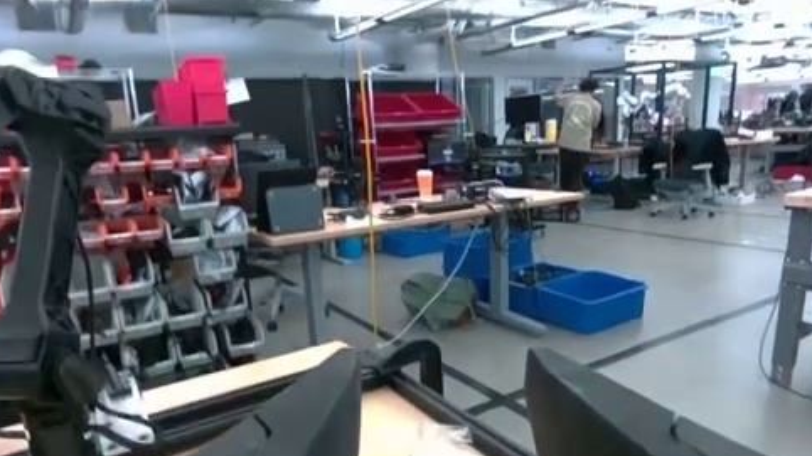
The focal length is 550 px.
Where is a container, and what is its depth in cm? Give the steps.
Location: (610, 300)
Edge pixels: (538, 295), (643, 310)
Size in pixels = √((643 − 538)² + (310 − 295)²) = 106 px
Real size ≈ 61.4 cm
Distance from the camera = focal length × real size / size in pixels = 550 × 61.4 / 106 = 318.6 cm
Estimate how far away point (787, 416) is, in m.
2.076
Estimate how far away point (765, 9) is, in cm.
523.9
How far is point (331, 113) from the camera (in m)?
5.026
